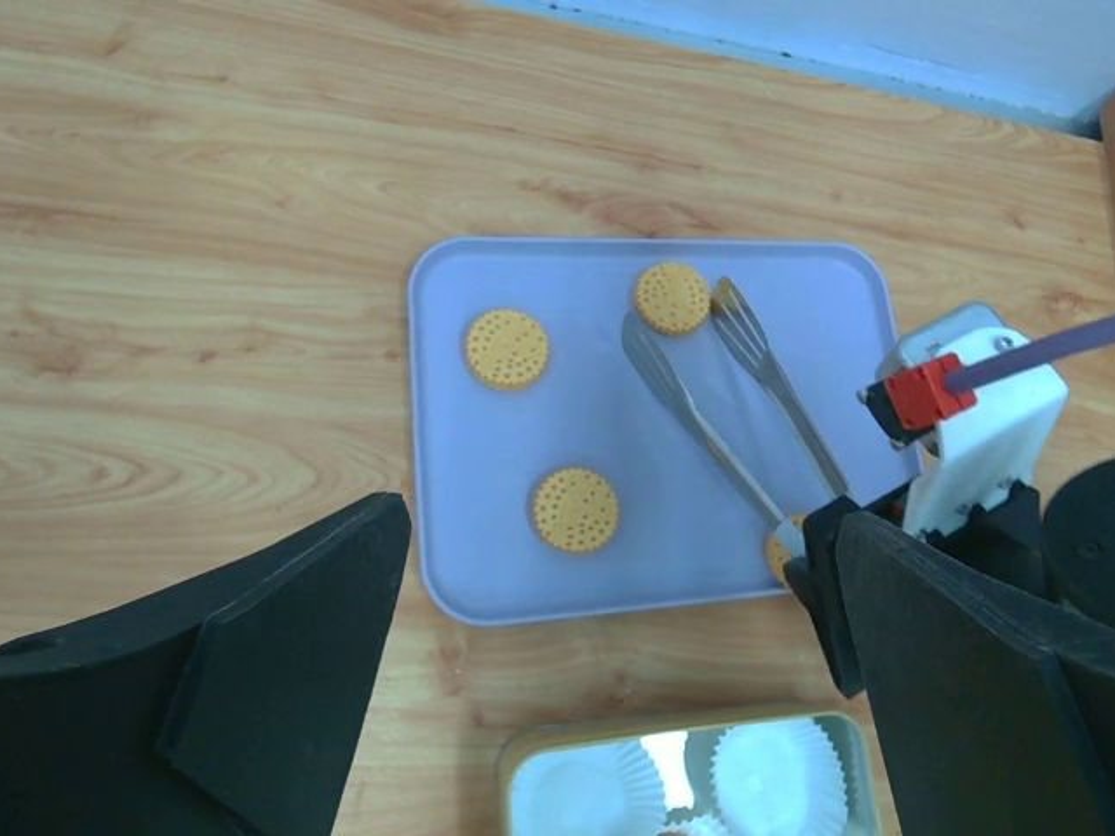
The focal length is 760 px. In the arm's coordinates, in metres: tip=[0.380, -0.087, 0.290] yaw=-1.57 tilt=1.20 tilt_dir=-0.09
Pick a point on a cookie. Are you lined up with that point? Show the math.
Cookie: pixel (575, 505)
Where the gripper would land if lowered vertically: (507, 613)
Offset right in the image ≈ 0.033 m
Offset up in the image ≈ 0.059 m
Image right, in the arm's axes = (cos(yaw), sin(yaw)) = (cos(-1.57), sin(-1.57)) = (0.001, -1.000)
Image up, in the arm's axes = (-sin(yaw), cos(yaw)) = (1.000, 0.001)
Move = offset right · image right + offset up · image up = 0.033 · (0.001, -1.000) + 0.059 · (1.000, 0.001) = (0.059, -0.033) m
Target = tip + move = (0.380, -0.087) + (0.059, -0.033) = (0.439, -0.120) m
Length of the move = √(0.059² + (-0.033)²) = 0.068 m
Lined up (within 0.02 m)? 0.068 ≥ 0.02, so no
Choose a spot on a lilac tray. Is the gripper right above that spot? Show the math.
Lilac tray: pixel (586, 418)
Where the gripper would land if lowered vertically: (507, 613)
Offset right in the image ≈ 0.037 m
Offset up in the image ≈ 0.112 m
Image right, in the arm's axes = (cos(yaw), sin(yaw)) = (cos(-1.57), sin(-1.57)) = (0.001, -1.000)
Image up, in the arm's axes = (-sin(yaw), cos(yaw)) = (1.000, 0.001)
Move = offset right · image right + offset up · image up = 0.037 · (0.001, -1.000) + 0.112 · (1.000, 0.001) = (0.112, -0.037) m
Target = tip + move = (0.380, -0.087) + (0.112, -0.037) = (0.492, -0.124) m
Length of the move = √(0.112² + (-0.037)²) = 0.118 m
Lined up (within 0.02 m)? 0.118 ≥ 0.02, so no
